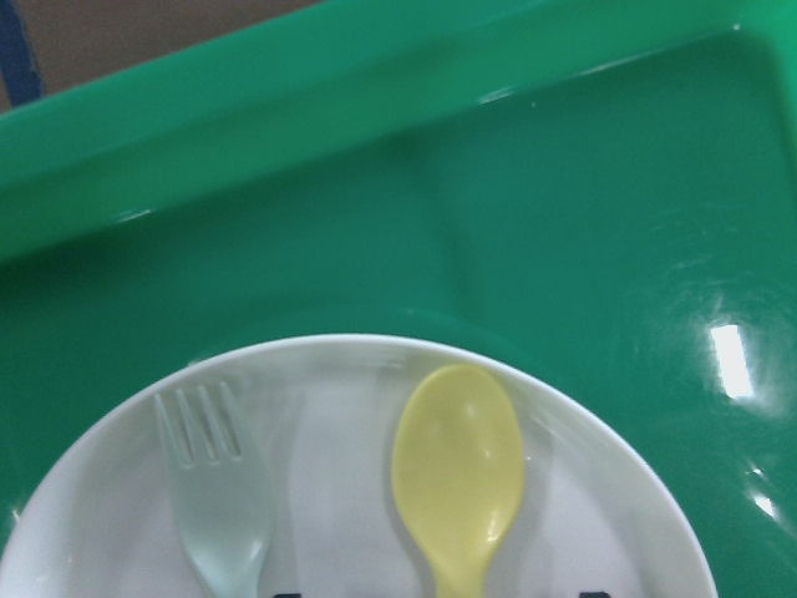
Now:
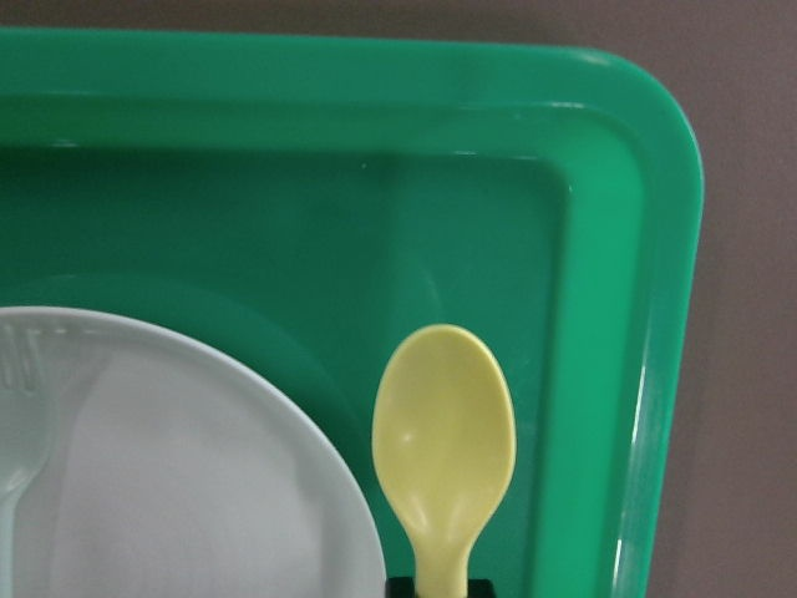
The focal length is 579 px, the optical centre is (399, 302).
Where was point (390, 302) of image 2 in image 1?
[597, 249]
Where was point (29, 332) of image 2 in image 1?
[221, 385]
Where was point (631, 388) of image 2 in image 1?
out of view
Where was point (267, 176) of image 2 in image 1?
[421, 147]
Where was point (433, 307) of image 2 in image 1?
[650, 240]
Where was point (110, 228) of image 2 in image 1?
[271, 257]
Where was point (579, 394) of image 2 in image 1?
out of view
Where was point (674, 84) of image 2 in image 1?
out of view
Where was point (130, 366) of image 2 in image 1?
[331, 401]
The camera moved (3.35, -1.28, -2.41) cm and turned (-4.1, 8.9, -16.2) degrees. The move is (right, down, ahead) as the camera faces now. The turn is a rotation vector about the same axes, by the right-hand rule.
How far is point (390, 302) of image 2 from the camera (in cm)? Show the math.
Same point in image 1: (597, 249)
Lens distortion: small
With the camera's turn undone = (597, 249) rotated by (4.1, -8.9, 16.2) degrees = (515, 254)
Shift in x = 515 - 390 = 125 px
Pixels from centre = 515 - 399 = 116 px
Depth = (focal length * move right - pixels from centre * move ahead) / shift = (579 * 3.35 - 116 * (-2.41)) / 125 = (1939.65 - (-279.56)) / 125 = 2219.21 / 125 = 17.8 cm
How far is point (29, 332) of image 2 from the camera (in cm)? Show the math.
Same point in image 1: (221, 385)
Lens distortion: small
With the camera's turn undone = (221, 385) rotated by (4.1, -8.9, 16.2) degrees = (107, 278)
Shift in x = 107 - 29 = 78 px
Pixels from centre = 107 - 399 = -292 px
Depth = (focal length * move right - pixels from centre * move ahead) / shift = (579 * 3.35 - (-292) * (-2.41)) / 78 = (1939.65 - 703.72) / 78 = 1235.93 / 78 = 15.8 cm
